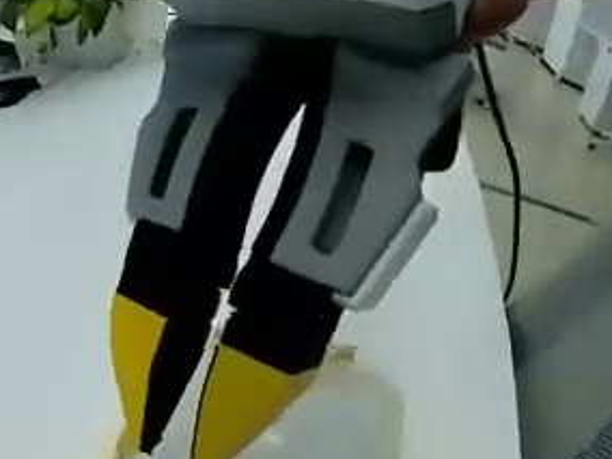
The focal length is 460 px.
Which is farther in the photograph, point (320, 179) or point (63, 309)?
point (63, 309)

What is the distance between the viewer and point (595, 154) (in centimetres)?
272.7

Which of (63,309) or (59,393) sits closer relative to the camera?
(59,393)

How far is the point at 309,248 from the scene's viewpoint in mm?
106

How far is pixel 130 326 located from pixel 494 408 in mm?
235

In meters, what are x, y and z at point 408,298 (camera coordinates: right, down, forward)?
(0.074, 0.048, 0.323)

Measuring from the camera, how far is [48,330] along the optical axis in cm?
26.4

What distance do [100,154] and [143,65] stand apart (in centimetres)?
28.8

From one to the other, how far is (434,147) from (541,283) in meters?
0.260

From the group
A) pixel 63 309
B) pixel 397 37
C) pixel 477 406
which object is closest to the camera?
pixel 397 37

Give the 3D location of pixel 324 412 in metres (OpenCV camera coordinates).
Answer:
(0.011, 0.103, 0.244)

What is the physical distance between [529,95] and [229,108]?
3876 mm

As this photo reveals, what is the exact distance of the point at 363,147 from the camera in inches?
4.15

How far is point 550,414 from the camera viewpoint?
0.880 feet

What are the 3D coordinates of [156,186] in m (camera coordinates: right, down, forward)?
(-0.042, -0.013, 0.124)

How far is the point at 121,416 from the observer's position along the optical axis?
22.5cm

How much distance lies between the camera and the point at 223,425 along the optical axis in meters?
0.111

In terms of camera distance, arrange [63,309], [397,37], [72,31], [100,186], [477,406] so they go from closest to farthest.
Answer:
[397,37]
[477,406]
[63,309]
[100,186]
[72,31]

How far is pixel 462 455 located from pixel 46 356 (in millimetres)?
265

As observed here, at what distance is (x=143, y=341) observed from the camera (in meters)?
0.119

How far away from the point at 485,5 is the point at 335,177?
0.064 metres

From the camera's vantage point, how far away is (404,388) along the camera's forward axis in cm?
26.2
